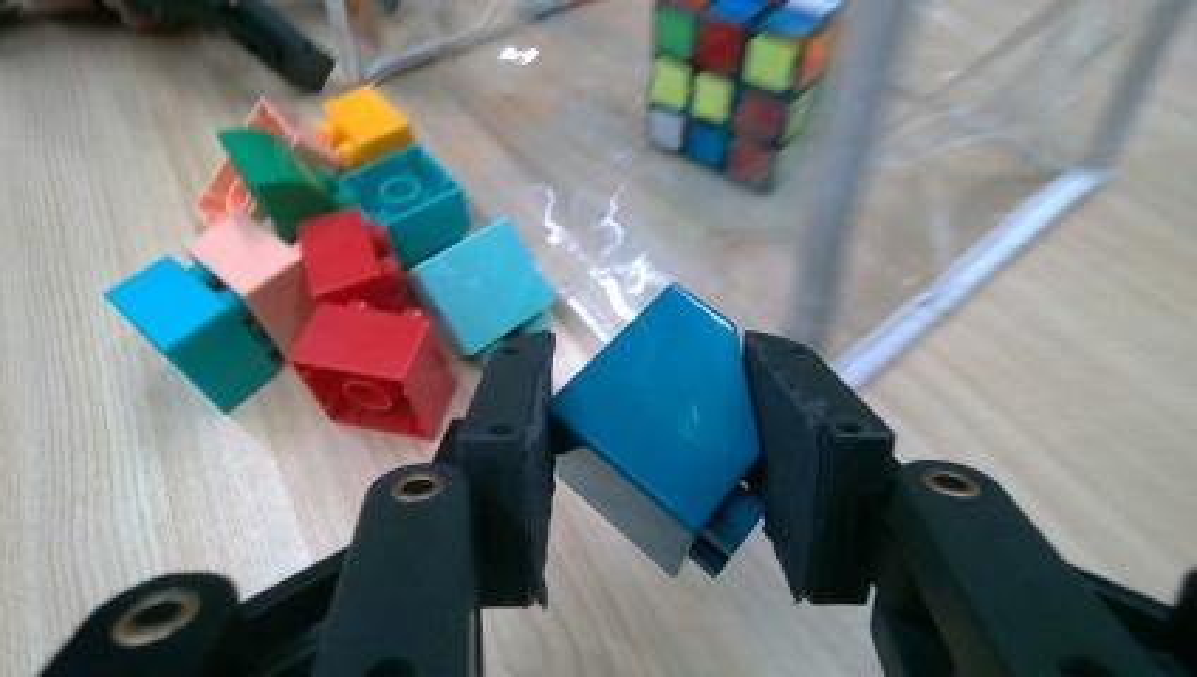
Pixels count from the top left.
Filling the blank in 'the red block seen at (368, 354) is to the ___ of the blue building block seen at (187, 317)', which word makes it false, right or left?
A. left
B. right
A
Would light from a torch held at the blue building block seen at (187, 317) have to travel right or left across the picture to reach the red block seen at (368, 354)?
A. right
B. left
A
